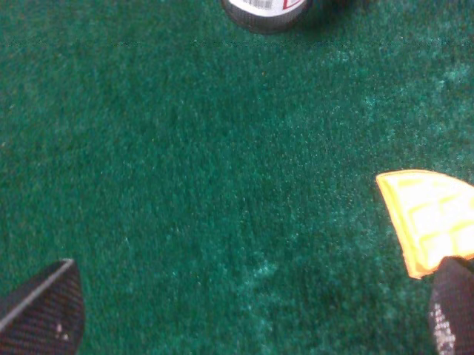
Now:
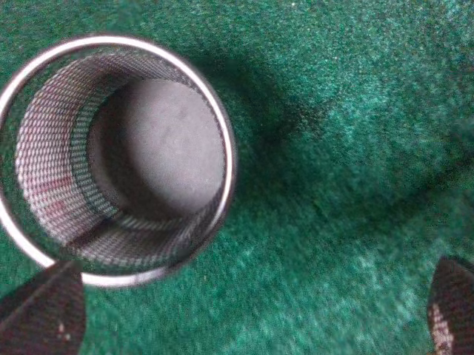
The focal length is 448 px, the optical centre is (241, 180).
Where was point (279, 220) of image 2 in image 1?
[323, 54]
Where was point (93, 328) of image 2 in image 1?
[179, 78]
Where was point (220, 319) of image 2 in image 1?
[261, 103]
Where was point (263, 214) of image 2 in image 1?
[314, 47]
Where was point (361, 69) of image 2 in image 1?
out of view
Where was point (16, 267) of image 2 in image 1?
[148, 22]
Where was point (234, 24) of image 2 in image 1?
out of view
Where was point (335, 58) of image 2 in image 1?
out of view
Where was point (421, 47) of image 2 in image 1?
out of view
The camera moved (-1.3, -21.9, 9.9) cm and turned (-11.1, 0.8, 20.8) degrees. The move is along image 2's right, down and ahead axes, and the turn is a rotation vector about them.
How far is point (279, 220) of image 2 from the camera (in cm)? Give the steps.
Match in image 1: (323, 54)
Lens distortion: small
Corrected for the turn = (323, 54) rotated by (11.1, -0.8, -20.8) degrees = (253, -67)
Disparity in y = -67 - 220 = -287 px
Pixels from centre = -67 - 180 = -247 px
Depth = (focal length × move down - pixels from centre × move ahead) / disparity = (448 × (-21.9) - (-247) × 9.9) / (-287) = (-9811.2 - (-2445.3)) / (-287) = -7365.9 / (-287) = 25.7 cm
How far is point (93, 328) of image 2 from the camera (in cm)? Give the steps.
Match in image 1: (179, 78)
Lens distortion: small
Corrected for the turn = (179, 78) rotated by (11.1, -0.8, -20.8) degrees = (118, 16)
Disparity in y = 16 - 328 = -312 px
Pixels from centre = 16 - 180 = -164 px
Depth = (focal length × move down - pixels from centre × move ahead) / disparity = (448 × (-21.9) - (-164) × 9.9) / (-312) = (-9811.2 - (-1623.6)) / (-312) = -8187.6 / (-312) = 26.2 cm
